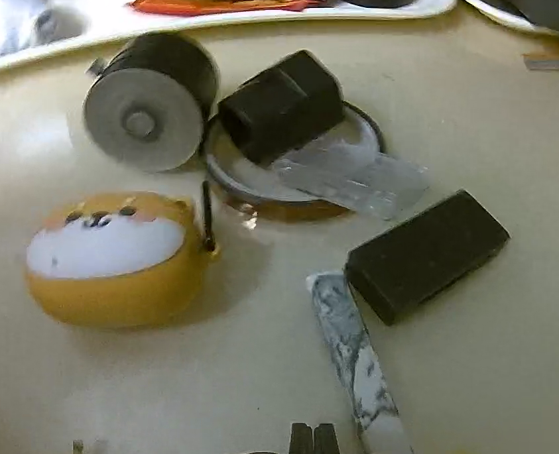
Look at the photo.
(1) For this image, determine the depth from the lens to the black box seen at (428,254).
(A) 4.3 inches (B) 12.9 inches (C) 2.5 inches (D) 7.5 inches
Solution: D
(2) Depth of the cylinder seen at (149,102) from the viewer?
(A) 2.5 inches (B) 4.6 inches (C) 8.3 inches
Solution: C
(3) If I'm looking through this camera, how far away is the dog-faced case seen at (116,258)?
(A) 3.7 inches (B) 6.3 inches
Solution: B
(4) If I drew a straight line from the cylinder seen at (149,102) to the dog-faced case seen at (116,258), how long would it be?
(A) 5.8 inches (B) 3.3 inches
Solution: B
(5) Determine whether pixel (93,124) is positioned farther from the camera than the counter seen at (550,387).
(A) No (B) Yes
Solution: B
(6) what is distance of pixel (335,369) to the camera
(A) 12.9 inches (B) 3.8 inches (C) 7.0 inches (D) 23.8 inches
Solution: C
